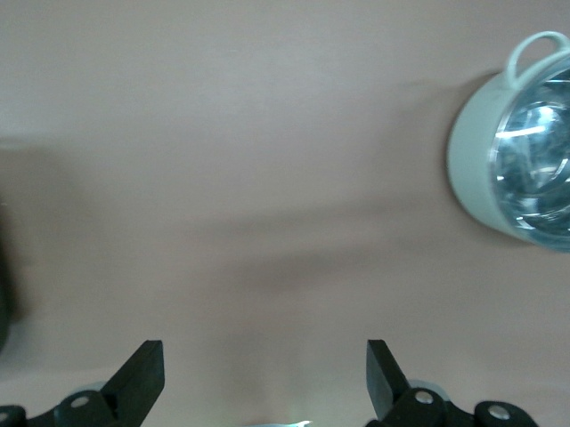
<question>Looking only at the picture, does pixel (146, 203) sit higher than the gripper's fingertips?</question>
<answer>yes</answer>
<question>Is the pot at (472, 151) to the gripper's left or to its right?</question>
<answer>right</answer>
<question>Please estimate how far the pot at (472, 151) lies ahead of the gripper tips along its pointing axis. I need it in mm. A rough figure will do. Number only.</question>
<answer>287</answer>
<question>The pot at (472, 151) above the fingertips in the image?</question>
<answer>yes</answer>
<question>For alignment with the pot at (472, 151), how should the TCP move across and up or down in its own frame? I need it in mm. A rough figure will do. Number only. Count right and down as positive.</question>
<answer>(246, -122)</answer>
